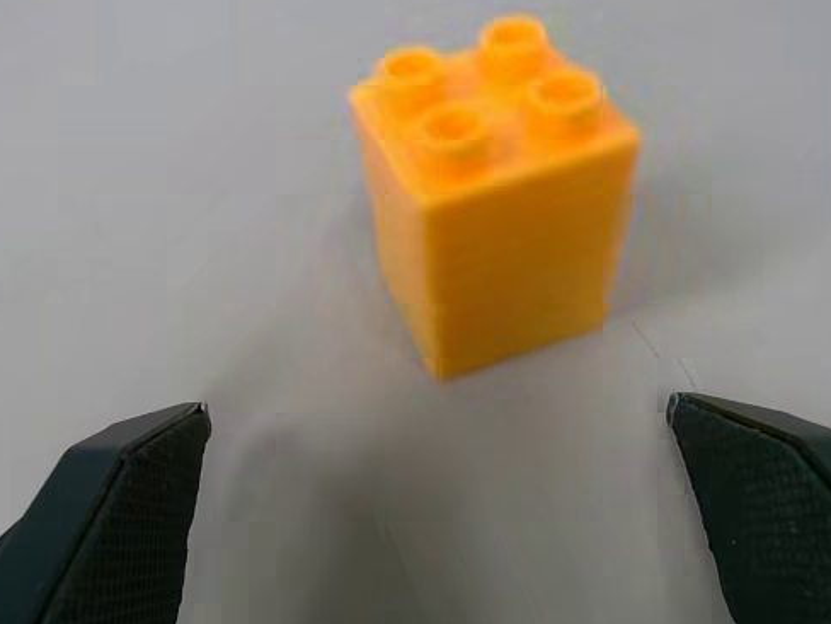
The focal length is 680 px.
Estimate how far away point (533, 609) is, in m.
0.097
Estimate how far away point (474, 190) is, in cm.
9.0
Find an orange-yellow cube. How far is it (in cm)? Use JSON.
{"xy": [499, 154], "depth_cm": 9.2}
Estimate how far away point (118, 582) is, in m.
0.066
